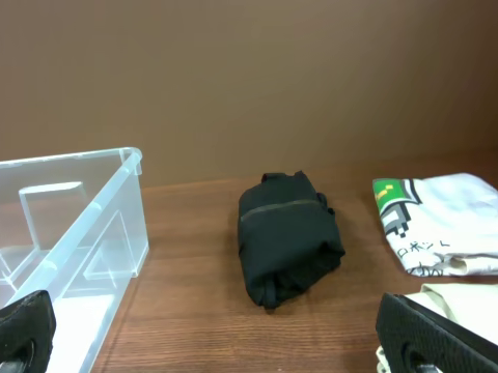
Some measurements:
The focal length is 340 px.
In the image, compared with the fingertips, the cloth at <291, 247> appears higher.
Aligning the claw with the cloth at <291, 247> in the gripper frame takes 6.2 cm to the right and 11.6 cm down.
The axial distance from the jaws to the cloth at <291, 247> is 19.6 cm.
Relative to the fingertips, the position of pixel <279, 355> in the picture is lower.
